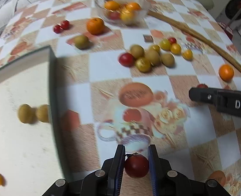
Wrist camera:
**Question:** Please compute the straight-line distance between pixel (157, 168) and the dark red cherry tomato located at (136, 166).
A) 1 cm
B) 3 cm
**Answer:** B

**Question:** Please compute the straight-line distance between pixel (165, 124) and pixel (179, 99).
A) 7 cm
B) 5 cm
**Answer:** B

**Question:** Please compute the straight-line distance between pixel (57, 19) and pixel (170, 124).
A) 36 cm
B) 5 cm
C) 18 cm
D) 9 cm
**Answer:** A

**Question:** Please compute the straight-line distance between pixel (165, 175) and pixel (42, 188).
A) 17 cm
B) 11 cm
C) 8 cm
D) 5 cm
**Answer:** A

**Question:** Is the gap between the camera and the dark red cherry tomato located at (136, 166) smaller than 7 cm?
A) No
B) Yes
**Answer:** A

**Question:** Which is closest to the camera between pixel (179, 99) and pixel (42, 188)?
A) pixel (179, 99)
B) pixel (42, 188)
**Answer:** B

